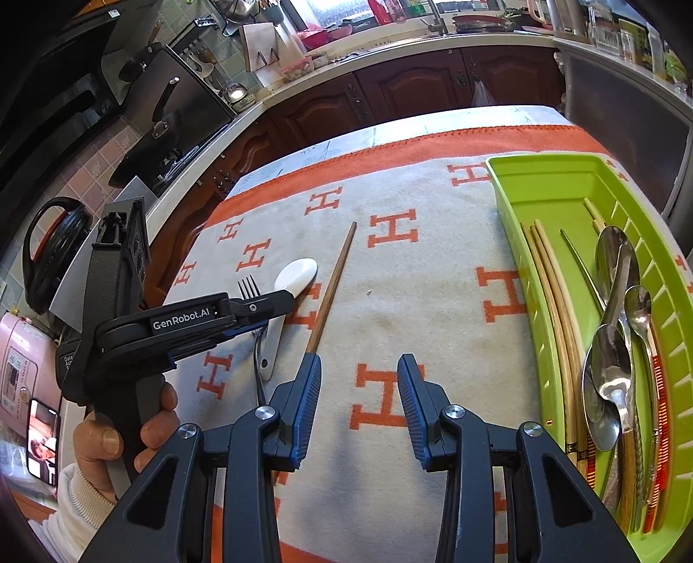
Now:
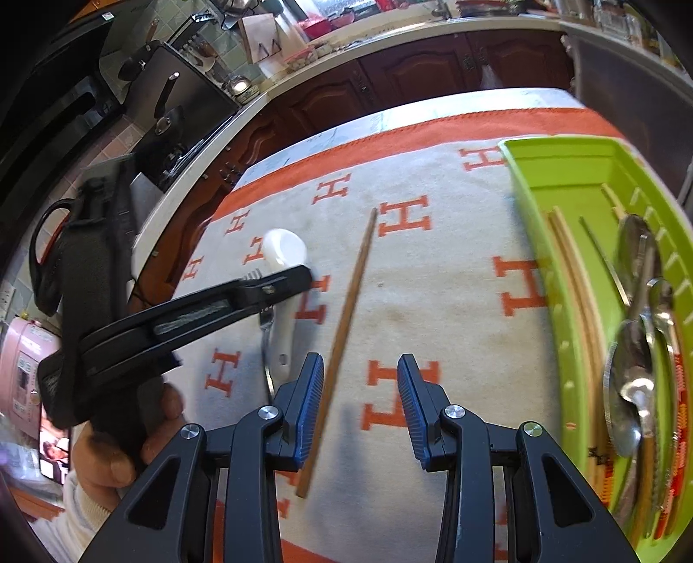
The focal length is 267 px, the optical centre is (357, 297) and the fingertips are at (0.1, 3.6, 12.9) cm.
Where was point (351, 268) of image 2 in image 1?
[341, 277]
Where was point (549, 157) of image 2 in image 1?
[533, 173]
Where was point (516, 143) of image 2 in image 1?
[502, 160]
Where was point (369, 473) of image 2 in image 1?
[359, 471]
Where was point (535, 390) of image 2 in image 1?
[516, 391]
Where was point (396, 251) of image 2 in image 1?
[384, 262]
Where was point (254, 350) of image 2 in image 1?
[245, 354]
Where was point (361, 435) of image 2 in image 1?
[350, 435]
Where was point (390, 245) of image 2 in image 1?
[379, 256]
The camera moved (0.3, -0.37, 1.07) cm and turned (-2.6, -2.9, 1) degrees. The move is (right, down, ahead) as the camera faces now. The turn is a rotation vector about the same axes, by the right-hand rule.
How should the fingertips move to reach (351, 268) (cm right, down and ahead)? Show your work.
In image 1: (341, 277)
Lens distortion: small
Corrected for the turn = (341, 277) rotated by (2.6, 2.9, -1) degrees = (354, 265)
Disparity in x = 354 − 351 = 3 px, too small to triangulate
Estimated depth ≈ 21.7 cm
Right of the camera = (x − centre x) × depth / focal length = (351 − 357) × 21.7 / 267 = -0.5 cm
Down from the camera = (y − centre y) × depth / focal length = (268 − 297) × 21.7 / 267 = -2.4 cm
From the fingertips = (right, down, depth) − fingertips = (-0.5, -2.4, 21.7) − (0.1, 3.6, 12.9) = (-0.6, -6.0, 8.8) cm
Between the fingers? no
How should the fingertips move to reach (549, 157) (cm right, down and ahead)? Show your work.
In image 1: (533, 173)
Lens distortion: too large to triangulate
Estimated depth ≈ 14.8 cm
Right of the camera ≈ 15.1 cm
Down from the camera ≈ -11.0 cm
From the fingertips = (right, down, depth) − fingertips = (15.1, -11.0, 14.8) − (0.1, 3.6, 12.9) = (15.0, -14.6, 1.9) cm
Between the fingers? no
